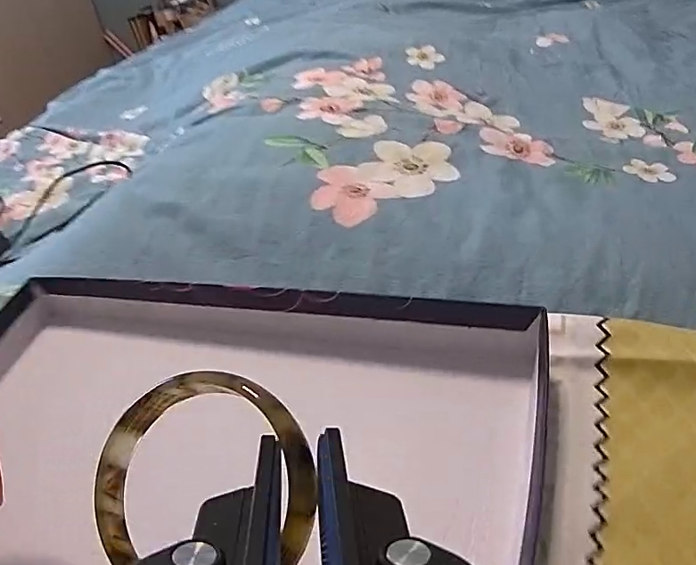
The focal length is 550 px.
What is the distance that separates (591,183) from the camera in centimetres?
49.0

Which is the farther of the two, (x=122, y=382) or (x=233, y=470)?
(x=122, y=382)

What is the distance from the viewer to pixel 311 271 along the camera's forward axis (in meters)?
0.445

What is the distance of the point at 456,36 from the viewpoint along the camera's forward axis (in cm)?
89.4

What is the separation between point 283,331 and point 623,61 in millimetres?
845

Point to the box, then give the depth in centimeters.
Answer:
(470, 413), 22.0 centimeters

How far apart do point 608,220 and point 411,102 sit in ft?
1.052

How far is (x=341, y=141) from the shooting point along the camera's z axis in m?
0.558

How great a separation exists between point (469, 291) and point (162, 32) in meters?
2.348

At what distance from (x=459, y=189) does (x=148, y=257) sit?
0.963 feet

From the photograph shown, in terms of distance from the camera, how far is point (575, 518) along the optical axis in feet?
0.574

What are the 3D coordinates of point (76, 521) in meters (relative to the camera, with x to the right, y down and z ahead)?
(-0.117, 0.104, 0.200)

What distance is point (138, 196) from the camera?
54.5 cm

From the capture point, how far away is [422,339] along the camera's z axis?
0.242m

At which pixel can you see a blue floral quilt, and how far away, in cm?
(471, 129), 59.3 cm

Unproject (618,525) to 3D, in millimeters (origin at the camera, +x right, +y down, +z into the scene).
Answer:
(101, 86, 168)

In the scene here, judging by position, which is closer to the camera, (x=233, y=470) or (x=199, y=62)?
(x=233, y=470)

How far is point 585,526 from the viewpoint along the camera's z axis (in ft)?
0.563

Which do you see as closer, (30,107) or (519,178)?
(519,178)

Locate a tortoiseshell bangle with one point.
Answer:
[147, 421]
